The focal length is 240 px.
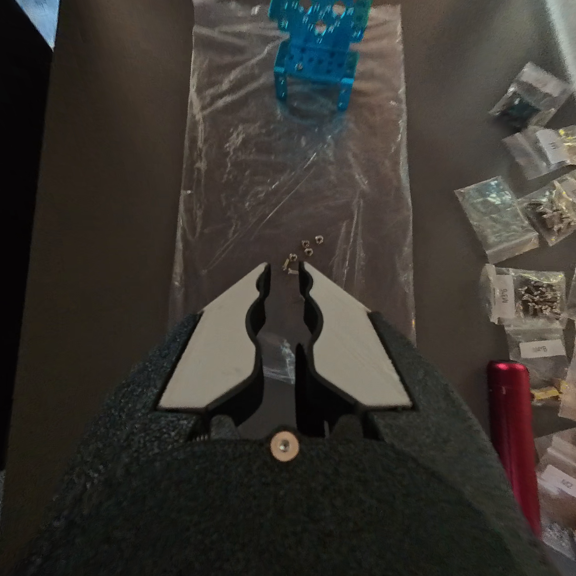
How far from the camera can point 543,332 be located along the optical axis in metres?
0.167

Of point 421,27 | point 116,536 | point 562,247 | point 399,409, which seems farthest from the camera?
point 421,27

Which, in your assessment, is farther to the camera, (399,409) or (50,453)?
(50,453)

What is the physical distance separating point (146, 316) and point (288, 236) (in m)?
0.118

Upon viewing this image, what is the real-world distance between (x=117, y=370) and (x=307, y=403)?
134 millimetres

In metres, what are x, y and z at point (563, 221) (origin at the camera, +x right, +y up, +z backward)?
(0.199, 0.048, -0.178)

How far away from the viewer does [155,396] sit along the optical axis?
0.065 m

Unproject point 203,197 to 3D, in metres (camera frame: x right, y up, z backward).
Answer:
(-0.066, 0.070, -0.190)

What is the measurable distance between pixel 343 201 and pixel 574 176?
173 mm

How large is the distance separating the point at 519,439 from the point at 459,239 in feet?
0.427

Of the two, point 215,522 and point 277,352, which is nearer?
point 215,522

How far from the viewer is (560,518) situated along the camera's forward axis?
0.150m

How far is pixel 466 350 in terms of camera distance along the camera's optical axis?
0.168m

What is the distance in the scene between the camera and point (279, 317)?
0.174 meters

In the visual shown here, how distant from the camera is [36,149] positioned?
0.196 meters

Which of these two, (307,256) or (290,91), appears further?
(290,91)

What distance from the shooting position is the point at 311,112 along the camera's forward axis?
19.9 centimetres

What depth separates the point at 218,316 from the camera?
0.303ft

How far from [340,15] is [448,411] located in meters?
0.226

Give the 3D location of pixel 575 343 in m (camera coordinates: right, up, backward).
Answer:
(0.194, -0.038, -0.166)

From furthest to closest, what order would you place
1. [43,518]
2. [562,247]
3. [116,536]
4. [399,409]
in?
[562,247]
[43,518]
[399,409]
[116,536]

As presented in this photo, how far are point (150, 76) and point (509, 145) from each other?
0.970 feet

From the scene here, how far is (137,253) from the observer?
0.602ft
